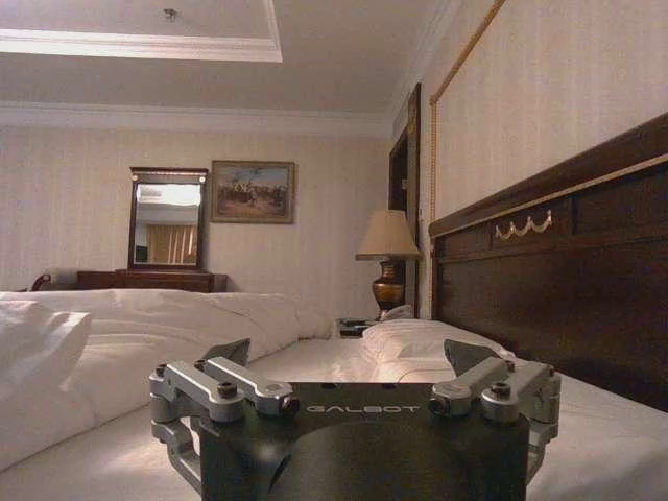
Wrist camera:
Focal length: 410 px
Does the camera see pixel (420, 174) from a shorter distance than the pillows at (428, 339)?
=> No.
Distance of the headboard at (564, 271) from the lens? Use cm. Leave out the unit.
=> 99.5
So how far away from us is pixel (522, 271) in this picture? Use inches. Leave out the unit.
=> 47.3
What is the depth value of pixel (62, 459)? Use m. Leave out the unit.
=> 0.599
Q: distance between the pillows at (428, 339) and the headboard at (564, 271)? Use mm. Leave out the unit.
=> 469
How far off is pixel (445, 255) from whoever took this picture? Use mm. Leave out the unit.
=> 1948
